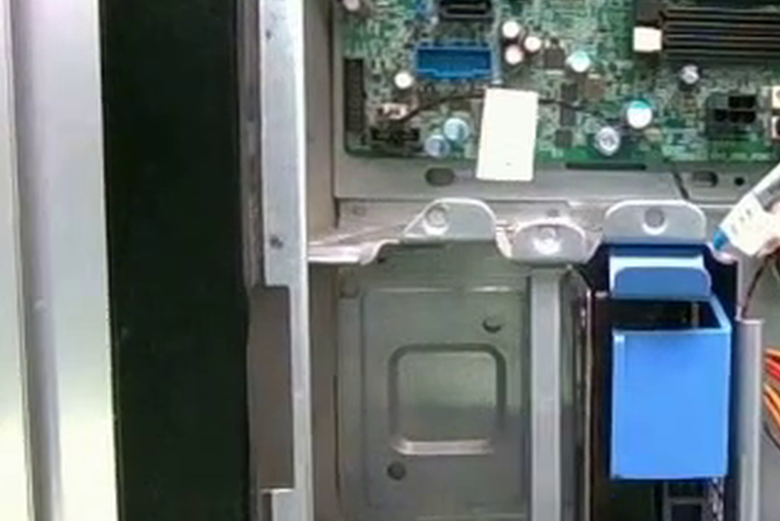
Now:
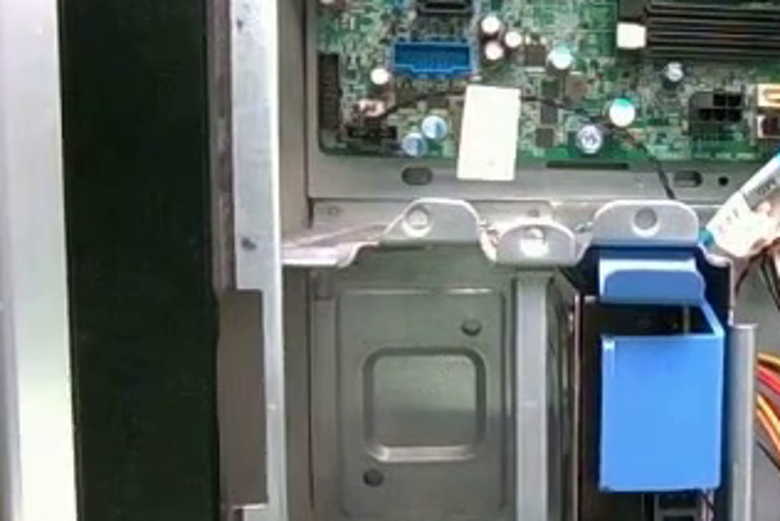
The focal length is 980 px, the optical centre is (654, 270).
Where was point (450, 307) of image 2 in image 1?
[472, 305]
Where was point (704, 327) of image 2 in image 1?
[712, 322]
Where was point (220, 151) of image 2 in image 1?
[250, 155]
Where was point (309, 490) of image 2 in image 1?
[336, 482]
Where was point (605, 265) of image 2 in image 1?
[615, 262]
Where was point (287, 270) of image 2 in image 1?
[313, 267]
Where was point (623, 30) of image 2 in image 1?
[640, 34]
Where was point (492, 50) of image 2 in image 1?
[512, 54]
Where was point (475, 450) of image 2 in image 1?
[495, 444]
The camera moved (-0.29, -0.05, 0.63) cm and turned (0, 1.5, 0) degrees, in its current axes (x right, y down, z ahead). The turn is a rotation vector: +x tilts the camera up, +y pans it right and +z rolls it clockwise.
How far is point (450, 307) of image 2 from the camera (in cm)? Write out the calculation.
Same point in image 1: (472, 305)
Lens distortion: small
Without the rotation = (472, 305) rotated by (0, -1.5, 0) degrees = (445, 305)
Disparity in x = 445 - 450 = -5 px, too small to triangulate
Depth ~ 30.8 cm
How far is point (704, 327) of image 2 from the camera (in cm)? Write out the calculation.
Same point in image 1: (712, 322)
Lens distortion: small
Without the rotation = (712, 322) rotated by (0, -1.5, 0) degrees = (686, 322)
Disparity in x = 686 - 704 = -18 px
Pixels from centre = 686 - 654 = 32 px
Depth = (focal length * move right - pixels from centre * move ahead) / disparity = (980 * (-0.29) - 32 * 0.63) / (-18) = (-284.2 - 20.16) / (-18) = -304.36 / (-18) = 16.9 cm
